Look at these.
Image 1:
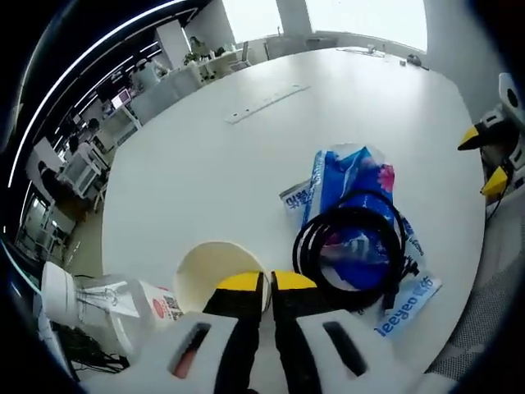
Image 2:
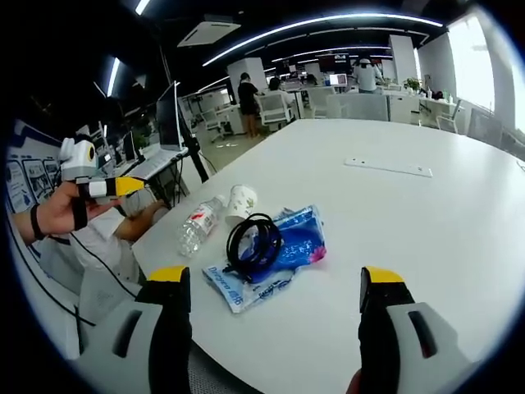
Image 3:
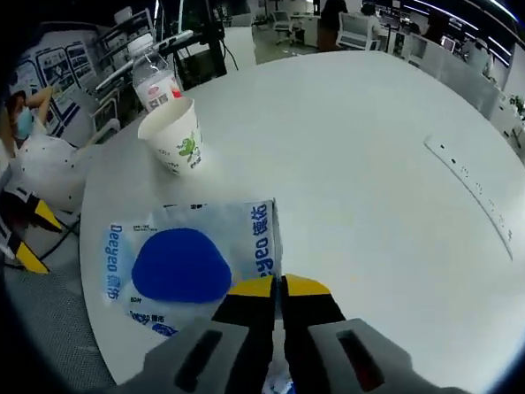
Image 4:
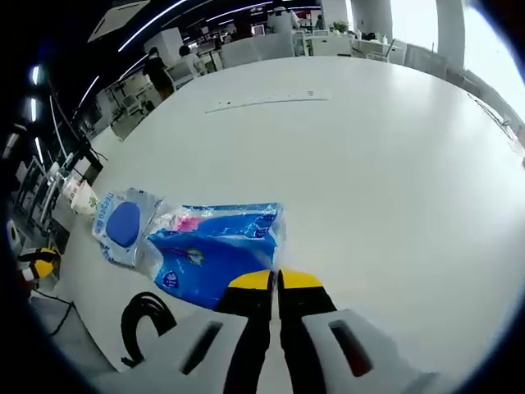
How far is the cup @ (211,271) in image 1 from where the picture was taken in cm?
It's 11.7 centimeters away.
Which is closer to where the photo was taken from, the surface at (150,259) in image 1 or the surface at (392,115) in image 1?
The surface at (150,259) in image 1 is the nearer one.
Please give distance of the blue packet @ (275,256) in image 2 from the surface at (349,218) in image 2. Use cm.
The distance is about 17.1 centimeters.
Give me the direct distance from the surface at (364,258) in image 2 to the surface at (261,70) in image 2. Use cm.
About 597.3 centimeters apart.
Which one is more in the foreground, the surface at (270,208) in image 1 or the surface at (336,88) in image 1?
The surface at (270,208) in image 1, by the look of it.
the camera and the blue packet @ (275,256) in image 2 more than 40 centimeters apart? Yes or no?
no
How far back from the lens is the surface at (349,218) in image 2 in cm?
Its depth is about 32.5 centimeters.
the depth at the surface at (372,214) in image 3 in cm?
It's 16.6 centimeters away.
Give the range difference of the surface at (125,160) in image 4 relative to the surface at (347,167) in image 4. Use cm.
17.8 centimeters more distance.
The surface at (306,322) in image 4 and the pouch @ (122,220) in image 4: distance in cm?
Around 30.0 centimeters, point to point.
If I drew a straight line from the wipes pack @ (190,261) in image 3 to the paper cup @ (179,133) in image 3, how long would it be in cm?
Roughly 12.4 centimeters.
